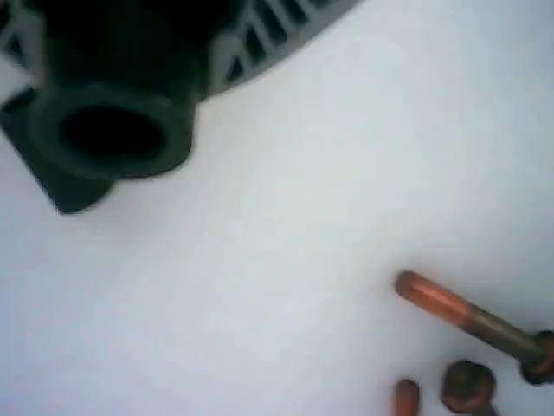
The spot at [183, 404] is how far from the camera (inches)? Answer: Around 8.1 in.
